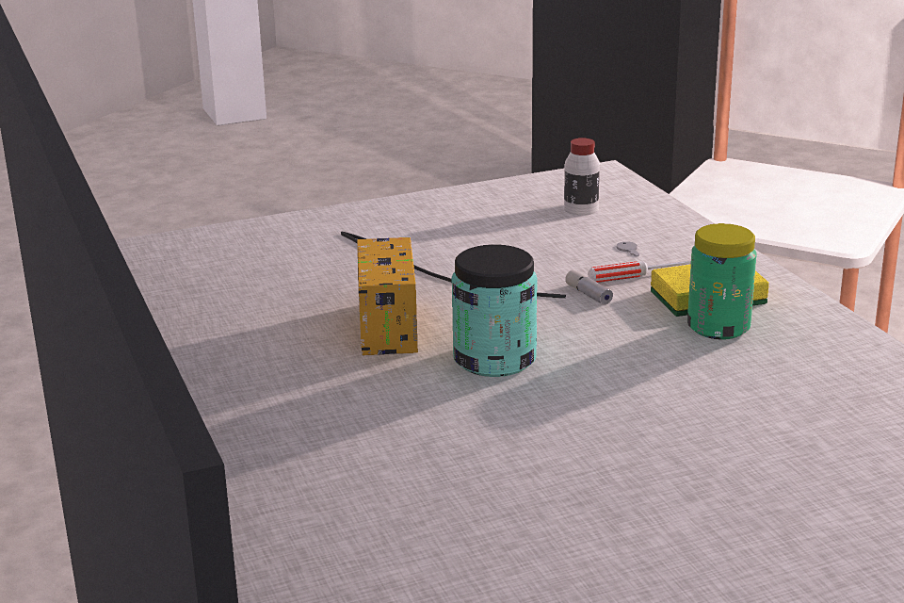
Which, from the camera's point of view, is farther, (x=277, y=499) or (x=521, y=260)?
(x=521, y=260)

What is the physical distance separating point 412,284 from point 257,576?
40.3 cm

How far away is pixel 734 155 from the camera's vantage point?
438.6 cm

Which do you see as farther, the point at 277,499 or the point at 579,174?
the point at 579,174

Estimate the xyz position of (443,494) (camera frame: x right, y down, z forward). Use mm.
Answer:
(-8, 166, 1192)

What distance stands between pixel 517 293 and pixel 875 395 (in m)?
0.359

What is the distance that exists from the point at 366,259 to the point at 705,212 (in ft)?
4.569

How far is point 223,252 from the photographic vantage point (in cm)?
168.4

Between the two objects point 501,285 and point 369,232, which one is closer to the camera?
point 501,285

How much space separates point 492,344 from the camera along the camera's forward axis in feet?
4.463

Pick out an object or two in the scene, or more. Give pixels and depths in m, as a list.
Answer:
- screwdriver (625,270): 1.581 m
- box (387,296): 1.402 m

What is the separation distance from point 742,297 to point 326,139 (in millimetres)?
3303

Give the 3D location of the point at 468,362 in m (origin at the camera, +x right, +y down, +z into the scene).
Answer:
(0.016, 0.061, 1.380)

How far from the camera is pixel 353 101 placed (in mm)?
4996

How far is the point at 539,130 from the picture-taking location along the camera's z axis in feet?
13.611

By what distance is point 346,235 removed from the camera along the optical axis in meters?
1.716

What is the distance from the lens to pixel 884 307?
2926 millimetres

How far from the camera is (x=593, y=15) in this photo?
3692 millimetres
